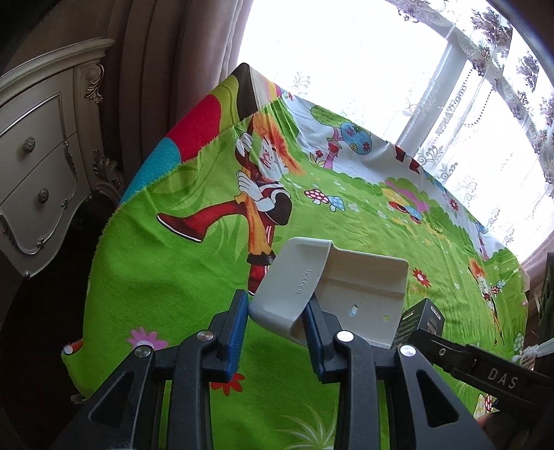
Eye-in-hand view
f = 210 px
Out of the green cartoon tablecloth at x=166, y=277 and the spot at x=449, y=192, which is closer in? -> The green cartoon tablecloth at x=166, y=277, it seems.
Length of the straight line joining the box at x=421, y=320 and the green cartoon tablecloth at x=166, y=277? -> It's about 22.0 cm.
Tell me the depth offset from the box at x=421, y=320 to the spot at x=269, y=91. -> By about 13.8 cm.
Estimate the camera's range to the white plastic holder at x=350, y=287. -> Around 12.4 cm.
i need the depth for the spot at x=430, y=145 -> It's 47.7 cm away.
